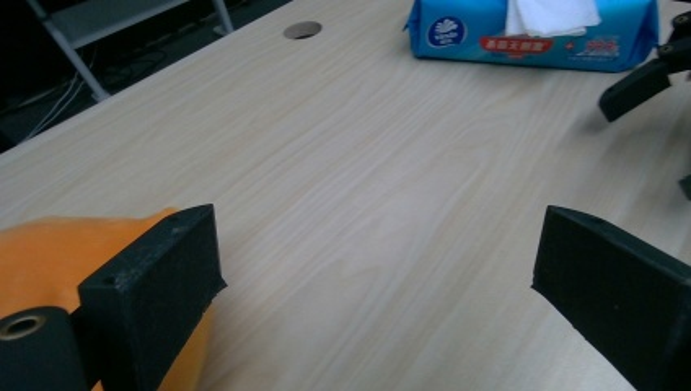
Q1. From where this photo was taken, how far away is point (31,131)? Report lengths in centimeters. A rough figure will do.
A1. Its depth is about 160 centimeters.

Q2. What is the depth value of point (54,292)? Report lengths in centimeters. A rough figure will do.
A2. About 15 centimeters.

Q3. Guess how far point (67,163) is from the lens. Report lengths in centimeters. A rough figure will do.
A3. It's roughly 32 centimeters from the lens.

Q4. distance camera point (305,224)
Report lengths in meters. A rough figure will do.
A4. The camera is 0.25 meters from point (305,224).

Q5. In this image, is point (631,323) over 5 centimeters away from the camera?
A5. yes

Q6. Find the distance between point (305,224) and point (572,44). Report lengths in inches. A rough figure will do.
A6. I'd say 11 inches.

